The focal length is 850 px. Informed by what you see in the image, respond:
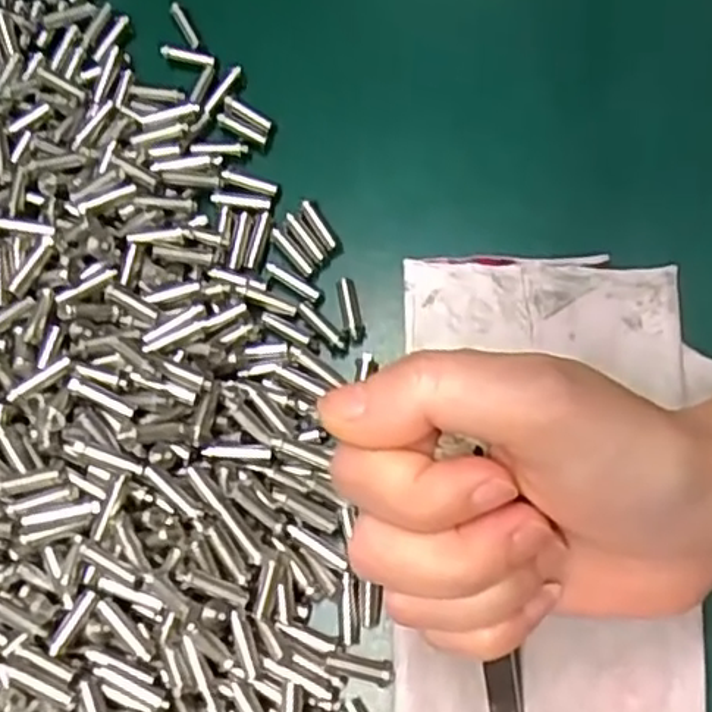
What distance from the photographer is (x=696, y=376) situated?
0.26 m

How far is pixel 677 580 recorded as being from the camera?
19.8 cm

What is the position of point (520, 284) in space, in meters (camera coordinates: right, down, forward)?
(0.053, -0.023, 0.275)

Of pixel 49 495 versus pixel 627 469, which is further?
pixel 49 495

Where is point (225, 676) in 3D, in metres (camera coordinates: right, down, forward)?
(-0.037, 0.091, 0.238)

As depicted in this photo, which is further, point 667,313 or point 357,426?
point 667,313

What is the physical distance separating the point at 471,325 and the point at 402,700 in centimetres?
11.8

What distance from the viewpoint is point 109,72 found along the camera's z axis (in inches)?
12.42

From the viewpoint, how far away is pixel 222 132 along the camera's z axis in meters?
0.31

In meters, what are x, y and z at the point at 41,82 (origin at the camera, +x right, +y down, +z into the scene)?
(-0.113, -0.098, 0.316)

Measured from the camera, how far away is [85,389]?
0.25m

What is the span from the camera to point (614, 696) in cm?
23.3

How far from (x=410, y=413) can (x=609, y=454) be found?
0.04 m

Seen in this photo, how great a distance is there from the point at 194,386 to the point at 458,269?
9.3 cm

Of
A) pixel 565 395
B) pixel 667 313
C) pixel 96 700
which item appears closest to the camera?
pixel 565 395

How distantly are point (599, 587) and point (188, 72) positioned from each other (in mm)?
235

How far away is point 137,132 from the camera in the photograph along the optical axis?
30.4 centimetres

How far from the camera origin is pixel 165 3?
0.33 meters

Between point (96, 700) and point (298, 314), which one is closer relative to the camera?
point (96, 700)

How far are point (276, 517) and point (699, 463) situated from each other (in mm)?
121

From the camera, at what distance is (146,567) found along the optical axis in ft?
0.79

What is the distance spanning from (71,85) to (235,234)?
8.6 cm

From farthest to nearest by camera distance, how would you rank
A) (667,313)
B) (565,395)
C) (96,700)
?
(667,313) > (96,700) > (565,395)
